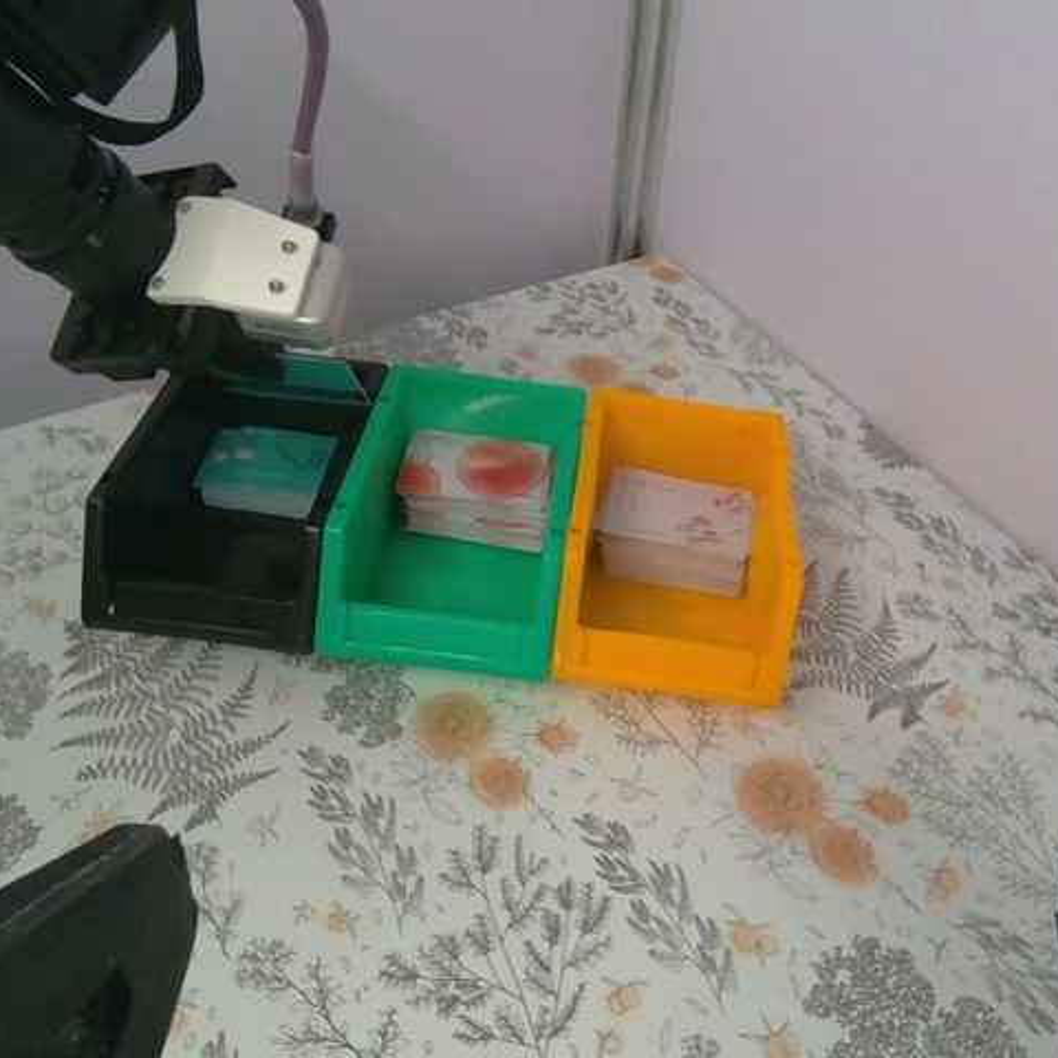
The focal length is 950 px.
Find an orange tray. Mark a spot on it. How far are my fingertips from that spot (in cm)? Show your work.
Where the fingertips would meet: pixel (633, 874), depth ≈ 9.5 cm
Orange tray: pixel (653, 644), depth ≈ 48.3 cm
Forward = object depth − fingertip depth = 48.3 − 9.5 = 38.8 cm
Right of the fingertips ≈ 1.8 cm
Down from the fingertips ≈ 2.1 cm
Straight-line distance = √(forward² + right² + down²) = √(38.8² + 1.8² + 2.1²) = 38.9 cm
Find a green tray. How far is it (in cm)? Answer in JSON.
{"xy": [437, 627], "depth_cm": 48.3}
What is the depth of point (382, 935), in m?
0.42
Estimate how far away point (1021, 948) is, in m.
0.44
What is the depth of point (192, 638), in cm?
48.6
